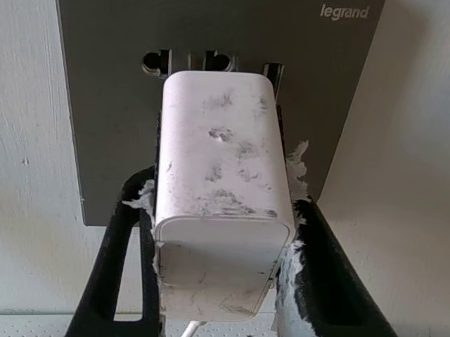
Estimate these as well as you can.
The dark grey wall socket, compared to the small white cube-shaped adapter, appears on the left side in the image.
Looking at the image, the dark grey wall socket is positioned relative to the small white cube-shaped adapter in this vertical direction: up.
